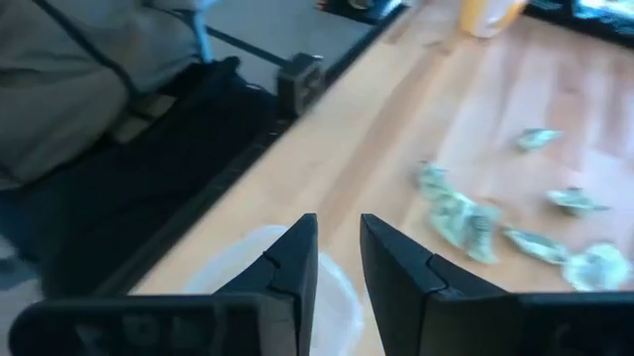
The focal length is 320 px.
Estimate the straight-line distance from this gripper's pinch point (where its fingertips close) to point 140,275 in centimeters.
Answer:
18.9

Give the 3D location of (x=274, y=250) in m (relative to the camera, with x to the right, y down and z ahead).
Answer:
(-0.010, 0.018, 0.077)

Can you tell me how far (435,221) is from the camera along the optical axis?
272 millimetres

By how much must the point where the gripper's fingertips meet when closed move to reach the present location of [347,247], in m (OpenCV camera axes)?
(0.015, 0.038, 0.147)

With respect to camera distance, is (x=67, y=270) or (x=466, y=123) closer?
(x=466, y=123)

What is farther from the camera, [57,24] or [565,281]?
[57,24]

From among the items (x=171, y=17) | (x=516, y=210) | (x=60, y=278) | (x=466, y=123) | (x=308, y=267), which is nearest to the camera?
(x=308, y=267)

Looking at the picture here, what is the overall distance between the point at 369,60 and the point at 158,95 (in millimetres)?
374

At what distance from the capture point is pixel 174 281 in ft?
0.751

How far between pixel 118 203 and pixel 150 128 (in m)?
0.135

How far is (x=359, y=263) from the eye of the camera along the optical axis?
0.249 meters

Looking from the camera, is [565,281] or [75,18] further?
[75,18]

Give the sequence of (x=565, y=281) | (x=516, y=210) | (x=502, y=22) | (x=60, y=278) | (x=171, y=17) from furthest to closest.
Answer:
1. (x=171, y=17)
2. (x=502, y=22)
3. (x=60, y=278)
4. (x=516, y=210)
5. (x=565, y=281)

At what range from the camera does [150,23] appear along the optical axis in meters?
0.546

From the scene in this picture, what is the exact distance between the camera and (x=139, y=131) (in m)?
0.514

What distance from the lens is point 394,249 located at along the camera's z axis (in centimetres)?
8.0

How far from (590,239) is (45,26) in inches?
27.30

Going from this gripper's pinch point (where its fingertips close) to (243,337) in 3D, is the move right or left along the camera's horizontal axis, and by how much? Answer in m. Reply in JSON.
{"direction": "left", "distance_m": 0.018}

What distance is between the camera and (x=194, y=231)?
253mm

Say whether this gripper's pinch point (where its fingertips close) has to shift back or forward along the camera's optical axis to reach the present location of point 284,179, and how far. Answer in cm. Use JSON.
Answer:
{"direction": "forward", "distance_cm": 18.1}

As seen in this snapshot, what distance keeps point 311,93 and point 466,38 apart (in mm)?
294

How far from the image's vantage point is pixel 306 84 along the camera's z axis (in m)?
0.311

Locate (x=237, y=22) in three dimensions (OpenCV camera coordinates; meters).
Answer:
(-0.452, -0.892, 1.870)

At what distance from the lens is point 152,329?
34mm

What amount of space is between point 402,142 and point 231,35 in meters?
1.728

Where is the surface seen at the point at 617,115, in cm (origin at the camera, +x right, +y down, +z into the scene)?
(36.9, -7.4, 39.1)

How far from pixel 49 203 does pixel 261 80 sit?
1.339 feet
